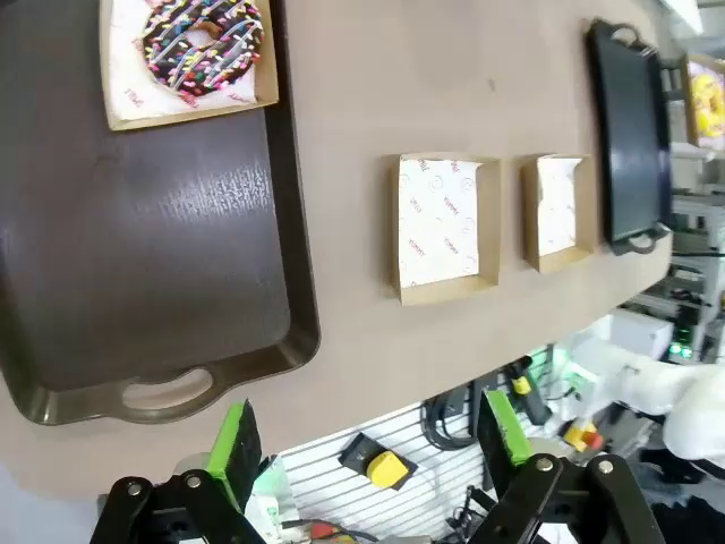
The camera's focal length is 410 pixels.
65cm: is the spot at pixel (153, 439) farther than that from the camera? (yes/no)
no
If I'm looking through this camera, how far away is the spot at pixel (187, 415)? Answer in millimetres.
approx. 312mm
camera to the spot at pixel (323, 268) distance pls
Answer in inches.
approx. 14.8in
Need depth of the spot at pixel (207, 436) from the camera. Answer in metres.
approx. 0.356m
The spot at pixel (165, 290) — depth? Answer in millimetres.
approx. 314mm
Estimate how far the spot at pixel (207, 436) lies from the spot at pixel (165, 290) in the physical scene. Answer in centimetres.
approx. 14.9cm
